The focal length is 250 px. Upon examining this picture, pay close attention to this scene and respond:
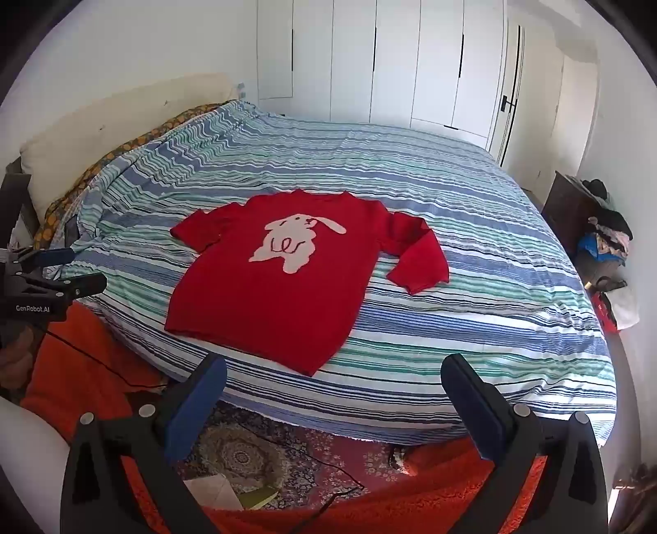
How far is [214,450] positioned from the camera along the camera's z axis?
589 mm

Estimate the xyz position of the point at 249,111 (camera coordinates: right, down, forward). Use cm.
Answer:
(-54.1, -112.3, 131.4)

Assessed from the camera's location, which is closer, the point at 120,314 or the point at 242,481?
the point at 120,314

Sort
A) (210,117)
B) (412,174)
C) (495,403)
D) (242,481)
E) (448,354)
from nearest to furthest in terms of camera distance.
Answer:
(495,403), (448,354), (242,481), (412,174), (210,117)

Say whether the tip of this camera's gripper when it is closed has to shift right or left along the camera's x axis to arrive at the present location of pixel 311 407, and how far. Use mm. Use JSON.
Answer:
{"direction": "left", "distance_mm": 28}

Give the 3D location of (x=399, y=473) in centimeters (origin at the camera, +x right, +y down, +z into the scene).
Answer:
(19.5, 55.4, 56.4)

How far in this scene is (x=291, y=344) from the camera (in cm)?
33.9

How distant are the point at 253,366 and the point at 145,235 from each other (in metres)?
0.536

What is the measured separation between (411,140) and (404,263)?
1.106 meters

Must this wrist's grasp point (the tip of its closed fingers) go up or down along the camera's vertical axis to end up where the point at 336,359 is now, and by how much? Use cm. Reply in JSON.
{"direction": "down", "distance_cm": 6.5}

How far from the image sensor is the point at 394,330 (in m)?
0.363

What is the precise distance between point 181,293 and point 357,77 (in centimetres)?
239.9

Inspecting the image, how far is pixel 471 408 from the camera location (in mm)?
82

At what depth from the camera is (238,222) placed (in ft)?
1.893

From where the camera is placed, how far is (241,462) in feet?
1.897

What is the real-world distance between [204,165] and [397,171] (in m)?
0.790

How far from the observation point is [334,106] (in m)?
2.016

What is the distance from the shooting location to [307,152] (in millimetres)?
1002

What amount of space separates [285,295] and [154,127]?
1258 millimetres

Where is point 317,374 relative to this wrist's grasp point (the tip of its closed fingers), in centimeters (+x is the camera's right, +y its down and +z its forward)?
(-2.0, 8.2, 18.2)

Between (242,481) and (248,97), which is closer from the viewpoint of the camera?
(242,481)

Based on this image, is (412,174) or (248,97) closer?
(412,174)

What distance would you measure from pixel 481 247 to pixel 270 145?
3.410 ft

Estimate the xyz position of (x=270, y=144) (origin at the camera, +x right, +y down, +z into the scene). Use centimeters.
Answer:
(-30.3, -68.4, 108.9)

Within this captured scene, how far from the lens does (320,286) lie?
1.385ft

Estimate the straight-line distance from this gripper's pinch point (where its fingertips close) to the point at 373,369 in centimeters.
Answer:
20.8

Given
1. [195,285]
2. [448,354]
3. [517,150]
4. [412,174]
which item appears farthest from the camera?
[517,150]
